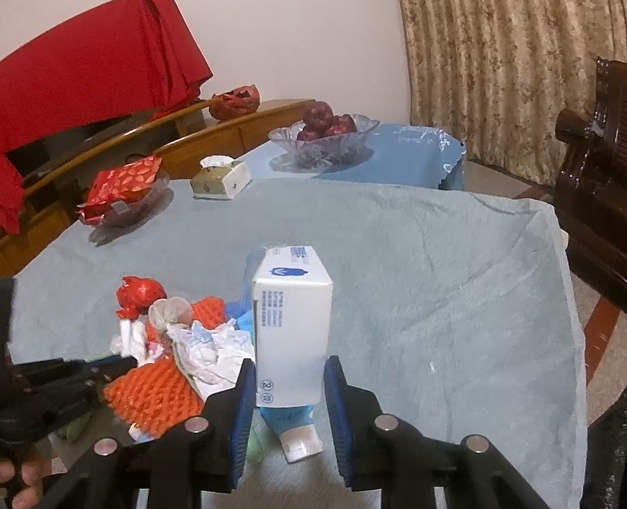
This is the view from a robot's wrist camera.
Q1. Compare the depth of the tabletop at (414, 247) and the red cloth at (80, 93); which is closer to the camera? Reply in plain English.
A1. The tabletop, it seems.

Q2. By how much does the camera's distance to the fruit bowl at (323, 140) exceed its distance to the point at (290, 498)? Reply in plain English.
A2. My estimate is 451mm.

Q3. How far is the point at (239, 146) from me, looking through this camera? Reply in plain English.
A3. I'd say 1365mm.

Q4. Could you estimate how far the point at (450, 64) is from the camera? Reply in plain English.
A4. About 1811mm.

